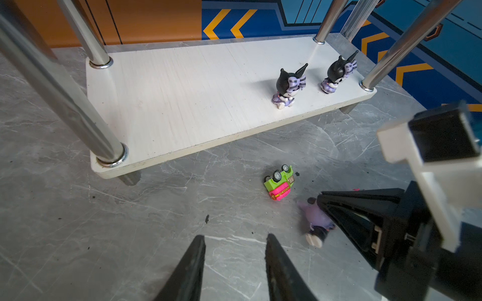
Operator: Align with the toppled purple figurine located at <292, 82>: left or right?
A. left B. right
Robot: B.
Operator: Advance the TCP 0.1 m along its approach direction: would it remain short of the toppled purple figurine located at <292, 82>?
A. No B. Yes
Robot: B.
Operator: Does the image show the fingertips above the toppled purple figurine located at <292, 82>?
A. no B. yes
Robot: A.
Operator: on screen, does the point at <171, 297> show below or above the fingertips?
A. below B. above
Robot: A.
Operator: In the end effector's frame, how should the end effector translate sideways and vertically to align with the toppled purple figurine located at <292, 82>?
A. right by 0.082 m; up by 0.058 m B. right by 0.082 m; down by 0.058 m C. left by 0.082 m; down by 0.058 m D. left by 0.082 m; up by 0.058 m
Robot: A.
